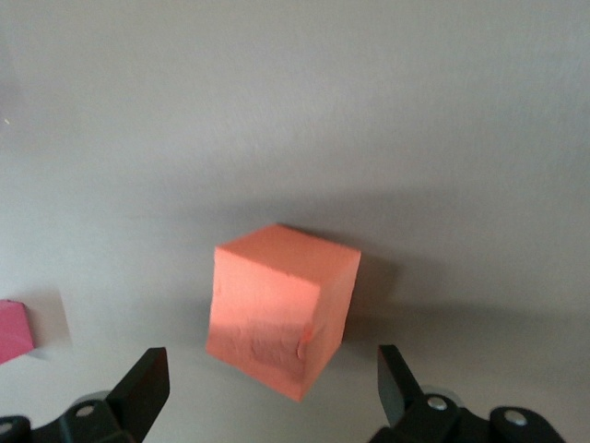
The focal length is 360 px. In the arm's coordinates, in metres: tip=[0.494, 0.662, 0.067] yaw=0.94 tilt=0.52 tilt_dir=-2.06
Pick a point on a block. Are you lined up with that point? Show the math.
Block: pixel (283, 281)
Spot straight below the gripper: (273, 352)
Offset right in the image ≈ 0.009 m
Offset up in the image ≈ 0.038 m
Image right, in the arm's axes = (cos(yaw), sin(yaw)) = (cos(0.94), sin(0.94)) = (0.590, 0.808)
Image up, in the arm's axes = (-sin(yaw), cos(yaw)) = (-0.808, 0.590)
Move = offset right * image right + offset up * image up = 0.009 * (0.590, 0.808) + 0.038 * (-0.808, 0.590) = (-0.025, 0.030) m
Target = tip + move = (0.494, 0.662) + (-0.025, 0.030) = (0.469, 0.692) m
Distance to move = sqrt((-0.025)^2 + 0.030^2) = 0.039 m
Lined up (within 0.02 m)? 0.039 >= 0.02, so no
